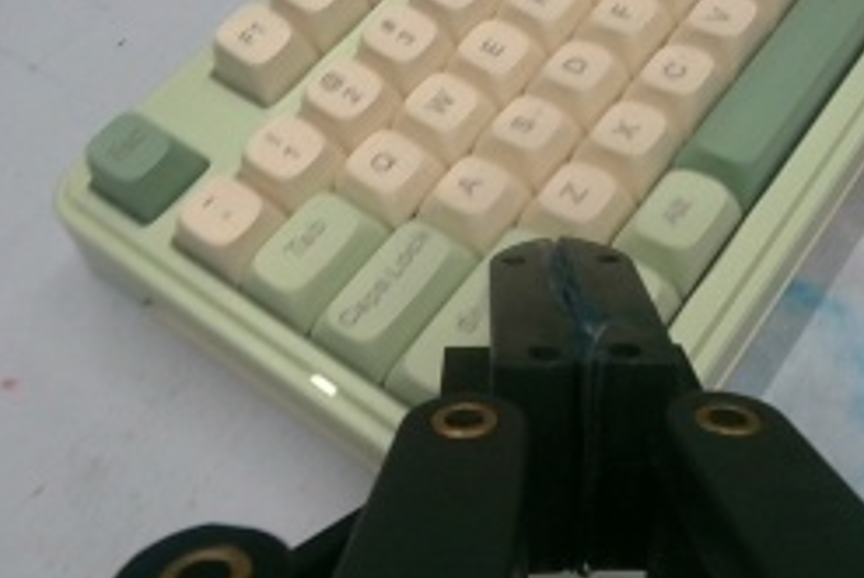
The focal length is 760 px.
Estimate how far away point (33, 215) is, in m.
0.204
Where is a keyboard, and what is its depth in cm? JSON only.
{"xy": [470, 92], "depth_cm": 16.2}
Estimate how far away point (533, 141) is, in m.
0.155
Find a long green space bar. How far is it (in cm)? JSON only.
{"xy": [739, 148], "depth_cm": 15.0}
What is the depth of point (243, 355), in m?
0.153
